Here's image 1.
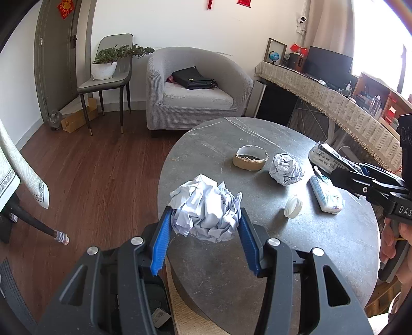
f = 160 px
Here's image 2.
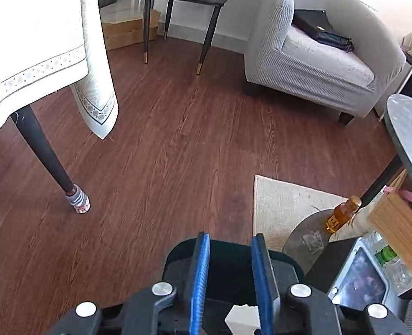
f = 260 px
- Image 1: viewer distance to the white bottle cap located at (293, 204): 16.6 cm.
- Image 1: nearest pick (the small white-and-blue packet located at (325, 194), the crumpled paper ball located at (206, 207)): The crumpled paper ball.
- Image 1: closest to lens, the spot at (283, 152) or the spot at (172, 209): The spot at (172, 209).
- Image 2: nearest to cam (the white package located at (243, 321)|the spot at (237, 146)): The white package located at (243, 321).
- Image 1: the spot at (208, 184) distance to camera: 12.2 cm.
